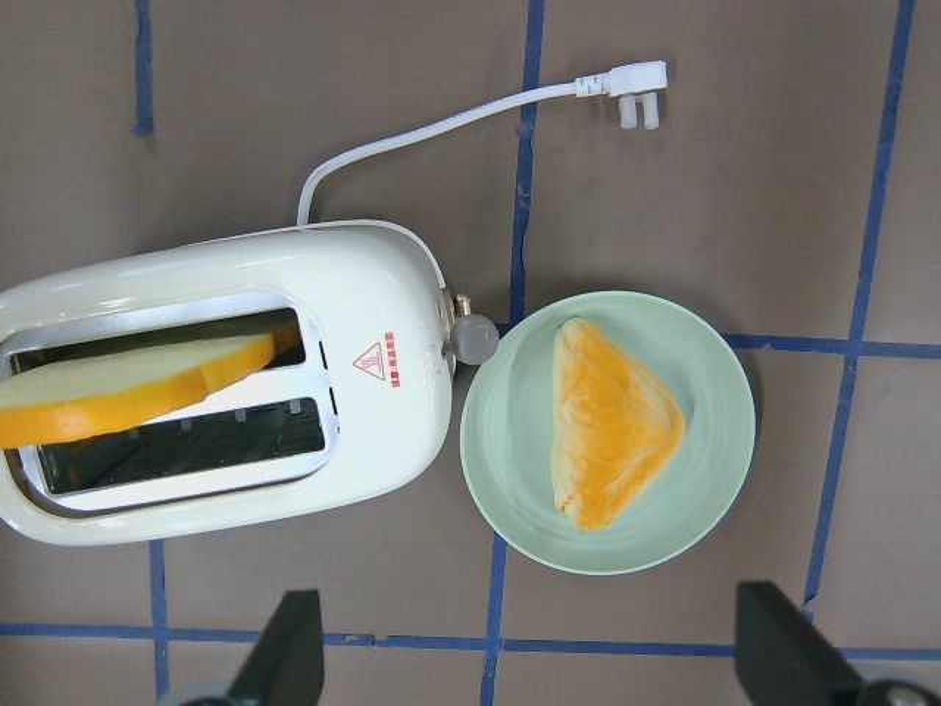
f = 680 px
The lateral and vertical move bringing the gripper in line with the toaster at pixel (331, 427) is 0.078 meters to the left and 0.006 meters up.
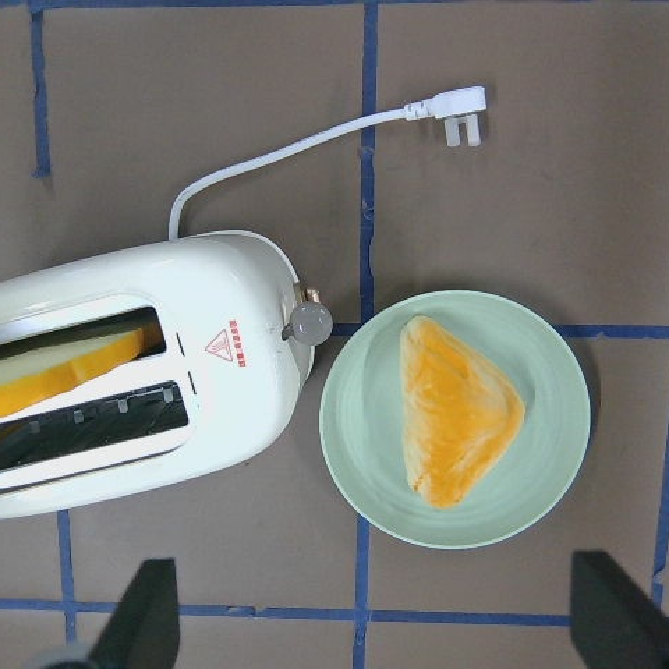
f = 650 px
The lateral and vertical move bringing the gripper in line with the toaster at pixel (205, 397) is 0.074 meters to the left and 0.003 meters up.
